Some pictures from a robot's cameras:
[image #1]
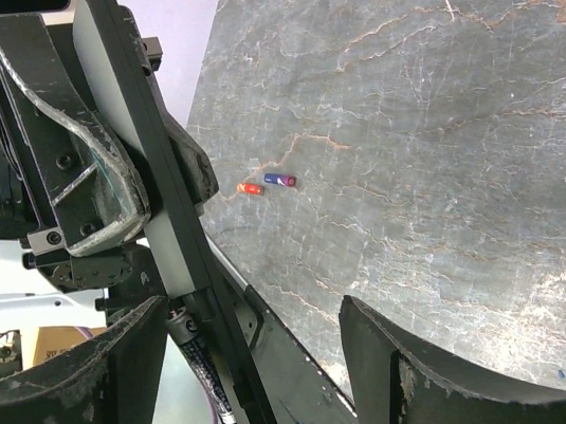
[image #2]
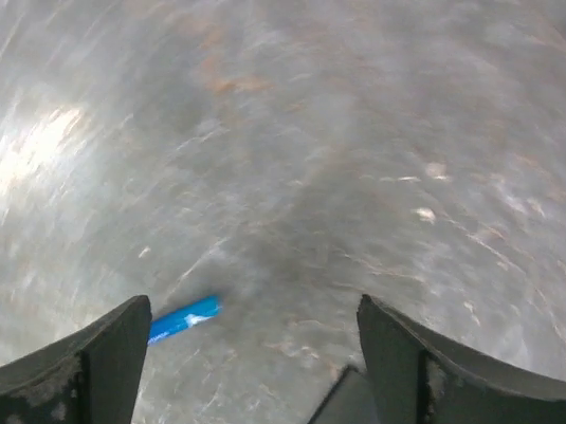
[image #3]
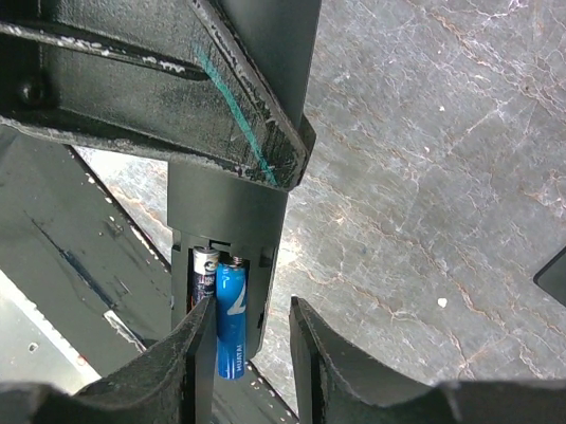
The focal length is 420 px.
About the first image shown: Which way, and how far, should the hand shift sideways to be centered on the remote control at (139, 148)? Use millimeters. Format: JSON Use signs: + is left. {"left_mm": 32}
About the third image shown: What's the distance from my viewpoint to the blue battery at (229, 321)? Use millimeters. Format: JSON {"value_mm": 143}
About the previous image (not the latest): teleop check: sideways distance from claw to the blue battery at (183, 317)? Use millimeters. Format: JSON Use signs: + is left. {"left_mm": 35}
